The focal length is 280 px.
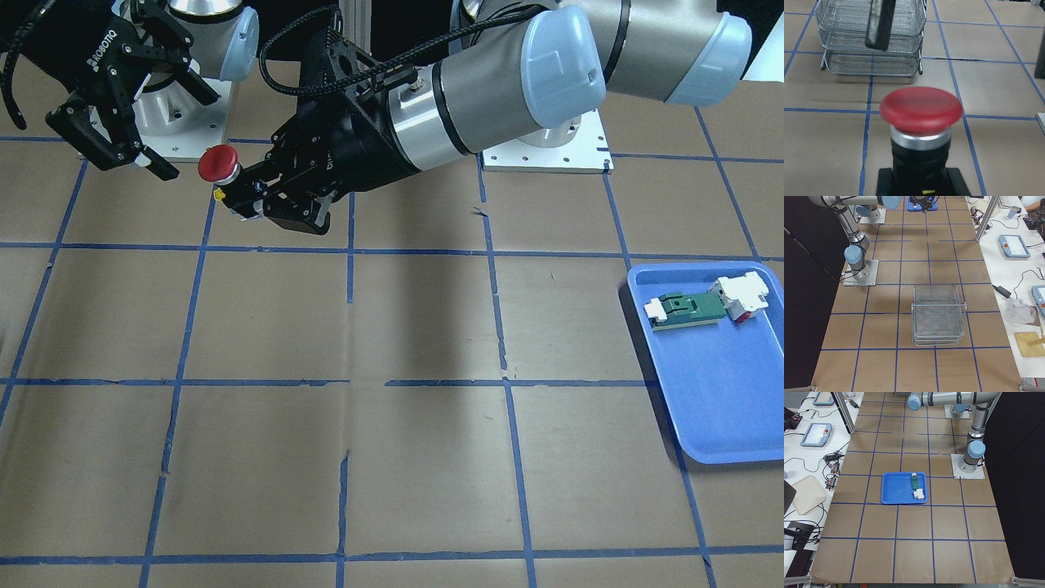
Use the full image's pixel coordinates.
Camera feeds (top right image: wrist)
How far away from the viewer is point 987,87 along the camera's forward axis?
799 millimetres

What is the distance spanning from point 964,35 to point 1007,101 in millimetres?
338

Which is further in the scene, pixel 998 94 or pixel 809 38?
pixel 809 38

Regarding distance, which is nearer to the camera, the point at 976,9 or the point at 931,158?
the point at 931,158

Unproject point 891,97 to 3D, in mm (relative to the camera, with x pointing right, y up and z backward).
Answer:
(-11, 0, -133)

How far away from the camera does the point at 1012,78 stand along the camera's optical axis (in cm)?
84.3

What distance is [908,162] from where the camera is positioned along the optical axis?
127 mm

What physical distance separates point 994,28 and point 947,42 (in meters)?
0.229

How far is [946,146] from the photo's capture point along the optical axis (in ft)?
0.431

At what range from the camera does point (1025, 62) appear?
36.04 inches

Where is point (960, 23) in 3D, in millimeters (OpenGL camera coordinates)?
(177, 290, -1065)

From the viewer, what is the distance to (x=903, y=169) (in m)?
0.130

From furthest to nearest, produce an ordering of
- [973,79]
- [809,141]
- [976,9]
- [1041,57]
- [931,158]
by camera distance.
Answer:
[976,9], [973,79], [809,141], [1041,57], [931,158]

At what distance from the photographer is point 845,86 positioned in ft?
2.392

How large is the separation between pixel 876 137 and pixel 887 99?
19.92 inches

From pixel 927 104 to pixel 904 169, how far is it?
0.032 meters

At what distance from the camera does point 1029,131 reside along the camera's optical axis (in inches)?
27.49
